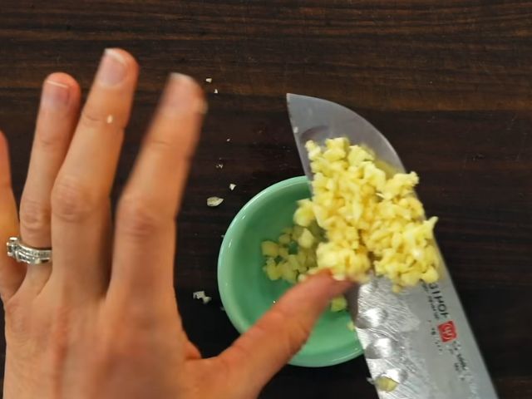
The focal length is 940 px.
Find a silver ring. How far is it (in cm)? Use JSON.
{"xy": [27, 253], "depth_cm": 41.8}
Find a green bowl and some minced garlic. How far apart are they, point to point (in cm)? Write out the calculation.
Green bowl: at (264, 291), depth ≈ 52.3 cm
Minced garlic: at (357, 223), depth ≈ 45.6 cm
Difference across the image ≈ 6.2 cm
Depth difference = 52.3 - 45.6 = 6.7 cm
Straight-line distance = √(difference across the image² + depth difference²) = √(6.2² + 6.7²) = 9.1 cm
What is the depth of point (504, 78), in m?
0.531
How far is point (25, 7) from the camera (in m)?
0.527
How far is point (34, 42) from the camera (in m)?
0.528
